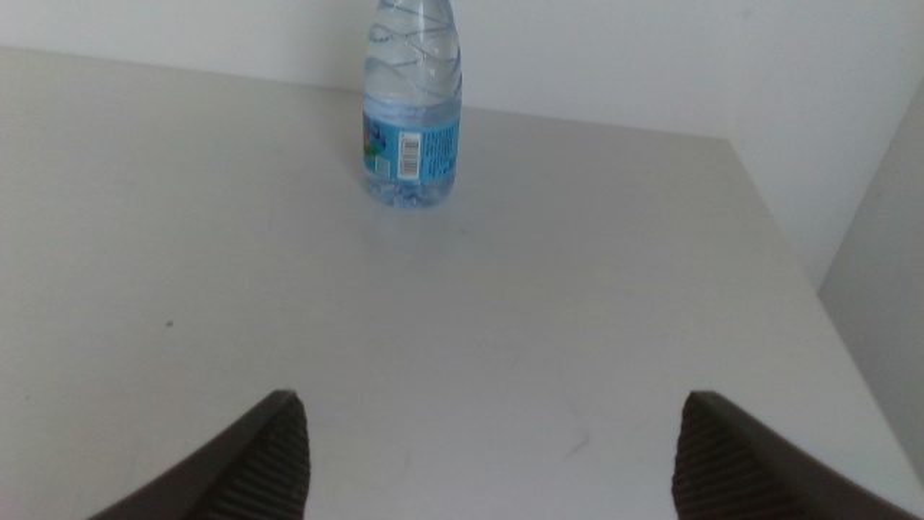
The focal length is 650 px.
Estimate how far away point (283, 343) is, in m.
0.333
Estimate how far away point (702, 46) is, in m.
0.558
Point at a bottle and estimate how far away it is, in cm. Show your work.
Position in the image: (412, 122)
Opposite edges: (363, 104), (461, 104)
Span in pixels = 461 − 363 = 98 px
Actual span ≈ 6.3 cm
Distance from the camera = focal length × actual span / span in pixels = 650 × 6.3 / 98 = 41.8 cm
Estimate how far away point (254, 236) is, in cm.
41.3
